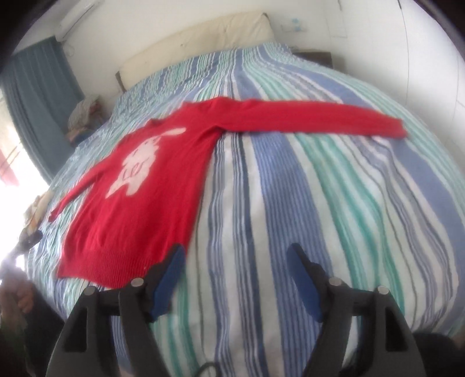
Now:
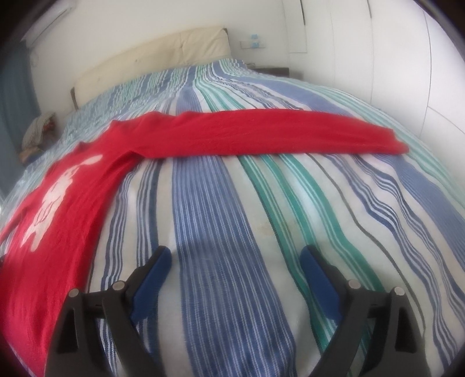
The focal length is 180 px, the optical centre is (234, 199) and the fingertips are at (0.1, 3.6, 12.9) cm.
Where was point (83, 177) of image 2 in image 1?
[171, 143]
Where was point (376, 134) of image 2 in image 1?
[387, 123]
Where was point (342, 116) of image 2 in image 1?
[365, 108]
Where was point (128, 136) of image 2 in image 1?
[205, 114]
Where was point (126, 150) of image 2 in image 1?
[212, 125]
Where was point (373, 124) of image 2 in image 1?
[388, 115]
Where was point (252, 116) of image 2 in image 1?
[301, 106]
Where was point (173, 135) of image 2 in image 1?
[247, 116]
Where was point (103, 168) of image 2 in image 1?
[193, 137]
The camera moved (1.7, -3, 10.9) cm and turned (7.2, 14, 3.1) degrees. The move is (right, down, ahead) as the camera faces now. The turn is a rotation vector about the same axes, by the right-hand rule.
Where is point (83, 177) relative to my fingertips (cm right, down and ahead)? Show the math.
Match in image 1: (171, 143)
Lens distortion: too large to triangulate
Estimated depth ≈ 19.7 cm
Right of the camera ≈ -22.8 cm
Down from the camera ≈ -3.3 cm
Offset = (right, down, depth) - fingertips = (-22.8, -3.3, 19.7) - (0.1, 3.6, 12.9) = (-22.9, -6.9, 6.8) cm
Would the fingertips close on that exact spot? no
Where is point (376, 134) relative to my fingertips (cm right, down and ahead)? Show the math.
Match in image 1: (387, 123)
Lens distortion: too large to triangulate
Estimated depth ≈ 16.1 cm
Right of the camera ≈ 17.6 cm
Down from the camera ≈ -8.0 cm
Offset = (right, down, depth) - fingertips = (17.6, -8.0, 16.1) - (0.1, 3.6, 12.9) = (17.5, -11.6, 3.2) cm
Would the fingertips close on that exact spot? no
